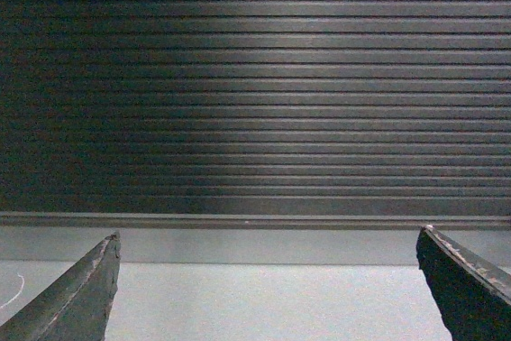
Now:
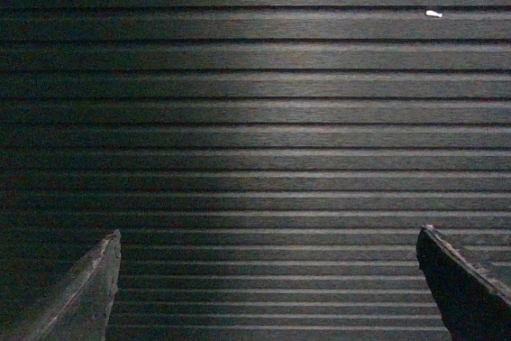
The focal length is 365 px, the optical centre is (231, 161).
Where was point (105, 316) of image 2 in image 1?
on the gripper
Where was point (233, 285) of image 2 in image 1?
[245, 159]
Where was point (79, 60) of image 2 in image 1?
[167, 17]
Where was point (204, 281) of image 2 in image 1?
[227, 157]
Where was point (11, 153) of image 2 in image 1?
[124, 71]
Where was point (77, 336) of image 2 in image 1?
on the gripper
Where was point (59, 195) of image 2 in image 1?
[148, 96]
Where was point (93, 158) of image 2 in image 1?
[169, 74]
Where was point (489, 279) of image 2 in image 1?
on the gripper
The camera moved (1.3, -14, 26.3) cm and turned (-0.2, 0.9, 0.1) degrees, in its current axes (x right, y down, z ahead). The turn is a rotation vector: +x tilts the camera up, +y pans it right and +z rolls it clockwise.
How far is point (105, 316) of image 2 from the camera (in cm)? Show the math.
Same point in image 1: it moves with the camera, so can't triangulate
Depth ≈ 9.2 cm
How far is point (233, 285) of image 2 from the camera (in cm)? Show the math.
Same point in image 1: (245, 159)
Lens distortion: small
With the camera's turn undone = (245, 159) rotated by (0.2, -0.9, -0.1) degrees = (239, 158)
Parallax in y = 158 - 285 = -127 px
Pixels from centre = 158 - 161 = -3 px
Depth = (focal length · move down - pixels from centre · move ahead) / parallax = (365 · (-14) - (-3) · 26.3) / (-127) = (-5110 - (-78.9)) / (-127) = -5031.1 / (-127) = 39.6 cm
